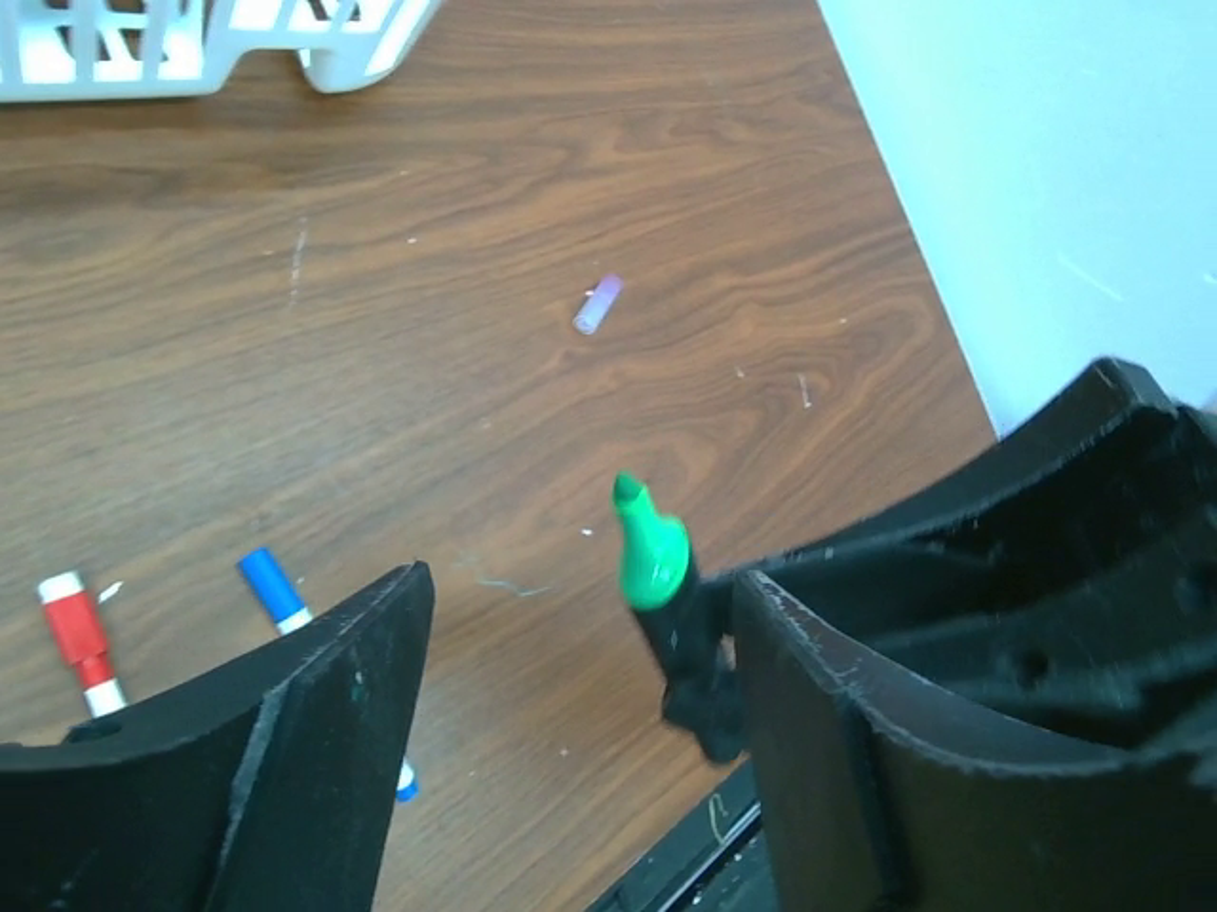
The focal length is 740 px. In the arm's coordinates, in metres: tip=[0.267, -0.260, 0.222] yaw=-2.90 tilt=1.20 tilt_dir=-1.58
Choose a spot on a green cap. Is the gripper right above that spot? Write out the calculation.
Green cap: pixel (656, 550)
Spot straight below the gripper: (330, 634)
Offset right in the image ≈ 0.020 m
Offset up in the image ≈ 0.009 m
Image right, in the arm's axes = (cos(yaw), sin(yaw)) = (cos(-2.90), sin(-2.90)) = (-0.971, -0.239)
Image up, in the arm's axes = (-sin(yaw), cos(yaw)) = (0.239, -0.971)
Move = offset right * image right + offset up * image up = 0.020 * (-0.971, -0.239) + 0.009 * (0.239, -0.971) = (-0.017, -0.014) m
New position = tip + move = (0.267, -0.260) + (-0.017, -0.014) = (0.250, -0.274) m
Distance to move = sqrt((-0.017)^2 + (-0.014)^2) = 0.022 m
Lined up (within 0.02 m)? 0.022 >= 0.02, so no
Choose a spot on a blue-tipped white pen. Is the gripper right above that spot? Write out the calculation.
Blue-tipped white pen: pixel (259, 569)
Spot straight below the gripper: (330, 634)
Offset right in the image ≈ -0.032 m
Offset up in the image ≈ 0.023 m
Image right, in the arm's axes = (cos(yaw), sin(yaw)) = (cos(-2.90), sin(-2.90)) = (-0.971, -0.239)
Image up, in the arm's axes = (-sin(yaw), cos(yaw)) = (0.239, -0.971)
Move = offset right * image right + offset up * image up = -0.032 * (-0.971, -0.239) + 0.023 * (0.239, -0.971) = (0.037, -0.015) m
New position = tip + move = (0.267, -0.260) + (0.037, -0.015) = (0.304, -0.275) m
Distance to move = sqrt(0.037^2 + (-0.015)^2) = 0.040 m
Lined up (within 0.02 m)? 0.040 >= 0.02, so no
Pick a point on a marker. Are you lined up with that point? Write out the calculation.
Marker: pixel (73, 622)
Spot straight below the gripper: (330, 634)
Offset right in the image ≈ -0.091 m
Offset up in the image ≈ 0.000 m
Image right, in the arm's axes = (cos(yaw), sin(yaw)) = (cos(-2.90), sin(-2.90)) = (-0.971, -0.239)
Image up, in the arm's axes = (-sin(yaw), cos(yaw)) = (0.239, -0.971)
Move = offset right * image right + offset up * image up = -0.091 * (-0.971, -0.239) + 0.000 * (0.239, -0.971) = (0.088, 0.022) m
New position = tip + move = (0.267, -0.260) + (0.088, 0.022) = (0.355, -0.238) m
Distance to move = sqrt(0.088^2 + 0.022^2) = 0.091 m
Lined up (within 0.02 m)? 0.091 >= 0.02, so no
